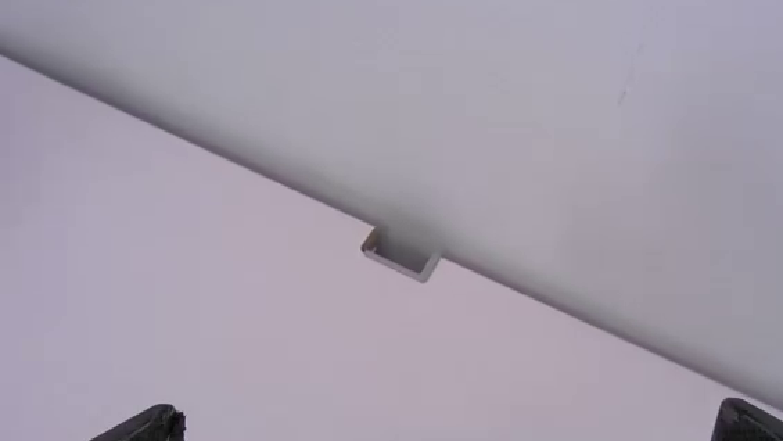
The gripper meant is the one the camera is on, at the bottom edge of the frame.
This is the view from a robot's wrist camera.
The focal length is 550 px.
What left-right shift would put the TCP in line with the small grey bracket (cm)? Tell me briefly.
Just about 5.1 cm left.
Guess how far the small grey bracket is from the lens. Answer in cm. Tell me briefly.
I'd say 50.9 cm.
